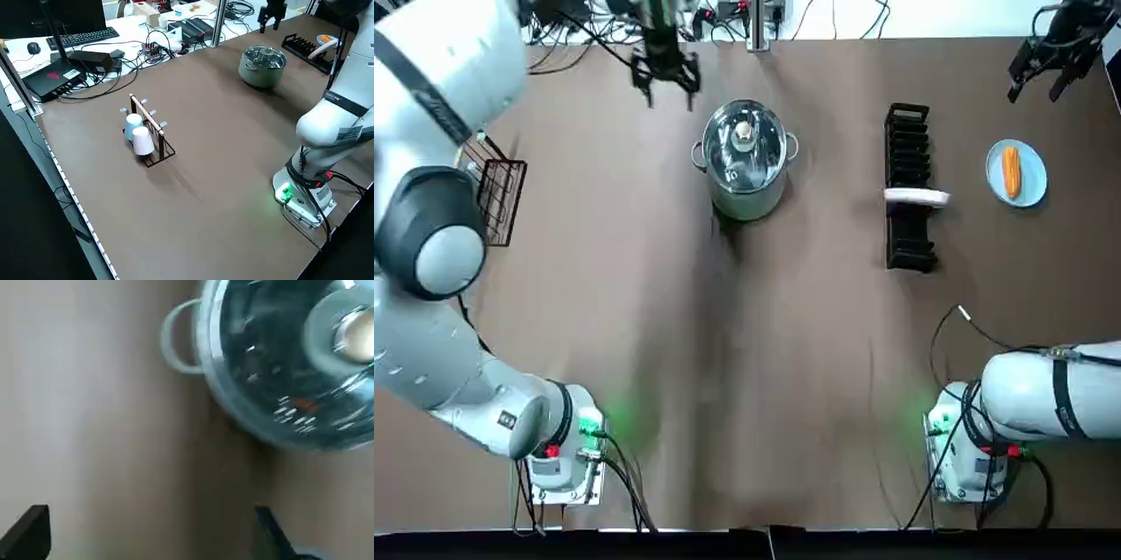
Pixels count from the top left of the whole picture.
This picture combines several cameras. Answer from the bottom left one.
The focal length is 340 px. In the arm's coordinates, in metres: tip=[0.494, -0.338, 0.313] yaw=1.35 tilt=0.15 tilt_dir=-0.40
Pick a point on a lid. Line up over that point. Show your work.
Lid: pixel (329, 315)
Spot straight below the gripper: (175, 374)
Error right in the picture ≈ 0.124 m
Error up in the picture ≈ 0.081 m
Picture right, in the arm's axes = (cos(yaw), sin(yaw)) = (cos(1.35), sin(1.35)) = (0.219, 0.976)
Picture up, in the arm's axes = (-sin(yaw), cos(yaw)) = (-0.976, 0.219)
Move = error right * picture right + error up * picture up = 0.124 * (0.219, 0.976) + 0.081 * (-0.976, 0.219) = (-0.052, 0.139) m
Target = tip + move = (0.494, -0.338) + (-0.052, 0.139) = (0.442, -0.199) m
Length of the move = sqrt((-0.052)^2 + 0.139^2) = 0.148 m
Lined up before the move (within 0.02 m)? 0.148 >= 0.02, so no
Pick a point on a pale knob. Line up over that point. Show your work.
Pale knob: pixel (366, 336)
Spot straight below the gripper: (175, 374)
Error right in the picture ≈ 0.144 m
Error up in the picture ≈ 0.067 m
Picture right, in the arm's axes = (cos(yaw), sin(yaw)) = (cos(1.35), sin(1.35)) = (0.219, 0.976)
Picture up, in the arm's axes = (-sin(yaw), cos(yaw)) = (-0.976, 0.219)
Move = error right * picture right + error up * picture up = 0.144 * (0.219, 0.976) + 0.067 * (-0.976, 0.219) = (-0.034, 0.155) m
Target = tip + move = (0.494, -0.338) + (-0.034, 0.155) = (0.460, -0.183) m
Length of the move = sqrt((-0.034)^2 + 0.155^2) = 0.159 m
Lined up before the move (within 0.02 m)? 0.159 >= 0.02, so no
